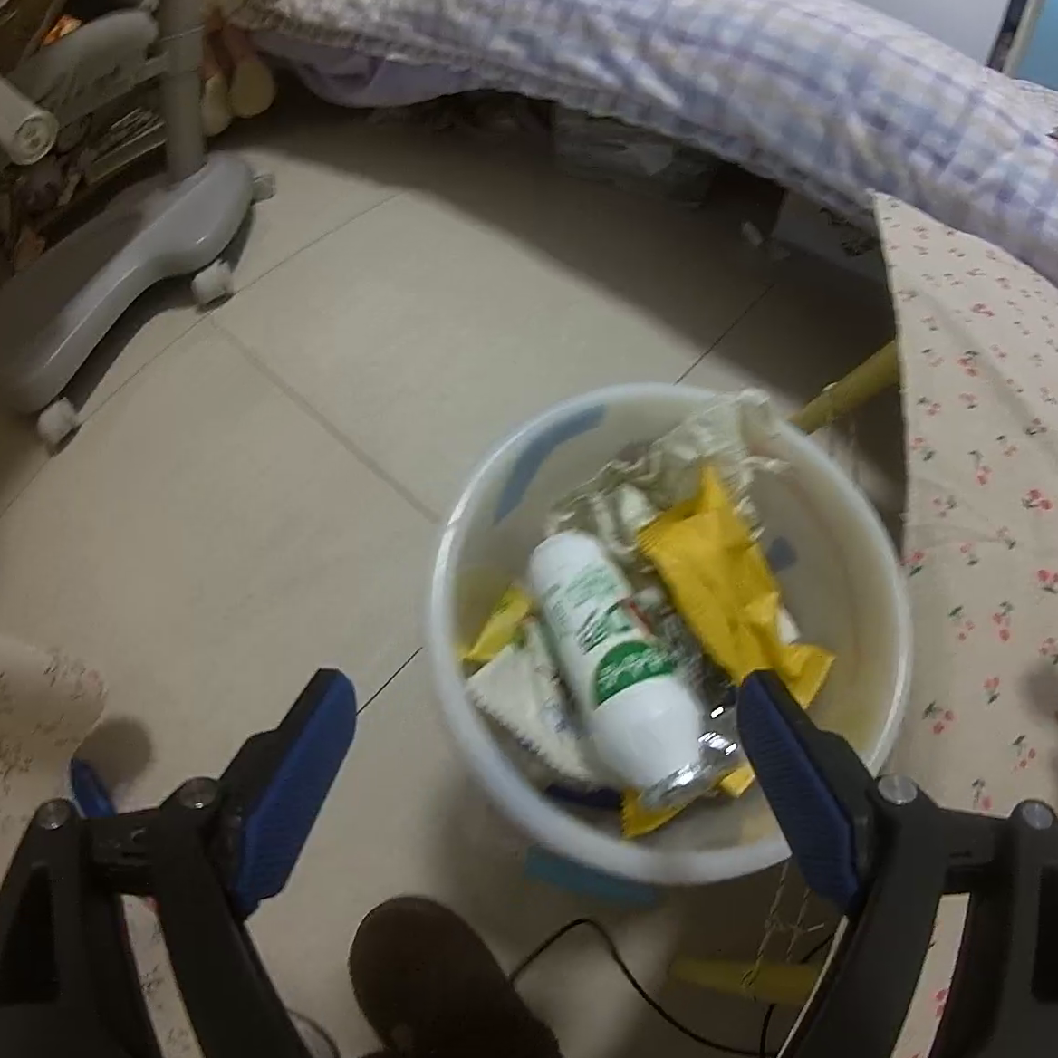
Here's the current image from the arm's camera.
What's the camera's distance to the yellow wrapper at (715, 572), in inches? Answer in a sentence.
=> Looking through the camera, the yellow wrapper at (715, 572) is about 7.5 in away.
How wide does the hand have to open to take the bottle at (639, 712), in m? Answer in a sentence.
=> The estimated width of the bottle at (639, 712) is 0.037 m.
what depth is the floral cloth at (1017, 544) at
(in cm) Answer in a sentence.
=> Looking through the camera, the floral cloth at (1017, 544) is about 19.0 cm away.
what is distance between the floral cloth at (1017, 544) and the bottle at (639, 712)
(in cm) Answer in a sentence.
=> The floral cloth at (1017, 544) and the bottle at (639, 712) are 19.6 cm apart.
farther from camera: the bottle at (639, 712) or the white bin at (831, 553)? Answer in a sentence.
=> Of the bottle at (639, 712) and the white bin at (831, 553), the one sitting further away is the white bin.
